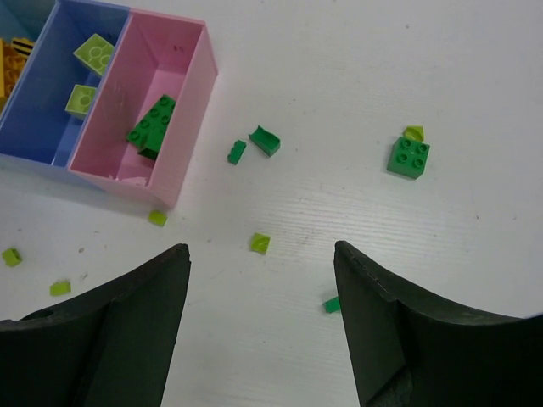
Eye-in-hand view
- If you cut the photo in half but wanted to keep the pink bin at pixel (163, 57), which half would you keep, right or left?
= left
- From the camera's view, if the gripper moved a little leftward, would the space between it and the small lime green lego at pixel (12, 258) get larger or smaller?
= smaller
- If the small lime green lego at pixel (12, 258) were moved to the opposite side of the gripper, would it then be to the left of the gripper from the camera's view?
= no
